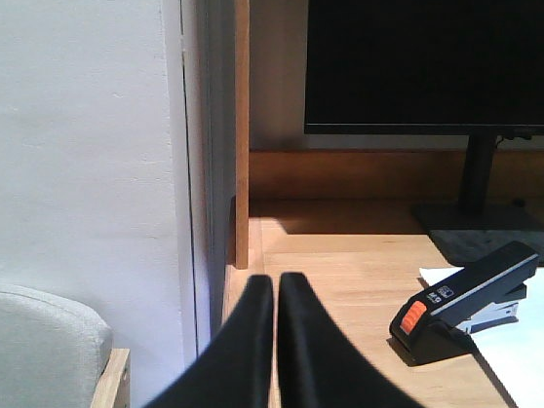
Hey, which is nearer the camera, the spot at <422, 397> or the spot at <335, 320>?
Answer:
spot at <422, 397>
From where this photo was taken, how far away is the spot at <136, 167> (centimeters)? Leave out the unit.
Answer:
52.0
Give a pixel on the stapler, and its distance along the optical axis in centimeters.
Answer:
<465, 300>, 43.5 cm
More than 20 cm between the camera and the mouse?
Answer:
not in view
